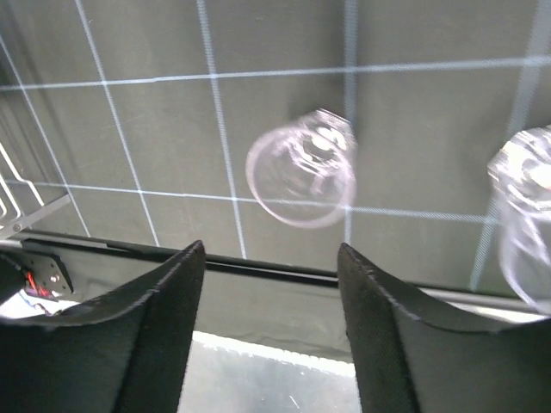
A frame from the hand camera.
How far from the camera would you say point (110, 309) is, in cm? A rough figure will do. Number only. 7
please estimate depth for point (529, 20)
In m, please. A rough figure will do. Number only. 0.18
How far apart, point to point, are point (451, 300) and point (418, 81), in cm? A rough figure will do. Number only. 19
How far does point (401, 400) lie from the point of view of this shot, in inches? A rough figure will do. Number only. 3
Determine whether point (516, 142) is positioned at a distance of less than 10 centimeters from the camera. No
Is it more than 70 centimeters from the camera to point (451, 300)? No
